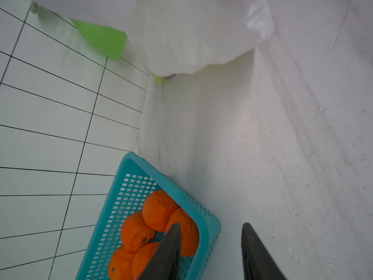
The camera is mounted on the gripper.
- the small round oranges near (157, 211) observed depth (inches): 12
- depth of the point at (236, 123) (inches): 11
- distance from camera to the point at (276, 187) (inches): 9
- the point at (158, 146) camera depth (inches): 17
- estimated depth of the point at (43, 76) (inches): 16
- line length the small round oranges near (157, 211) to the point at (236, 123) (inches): 8
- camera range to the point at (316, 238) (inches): 7
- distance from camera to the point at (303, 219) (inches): 8
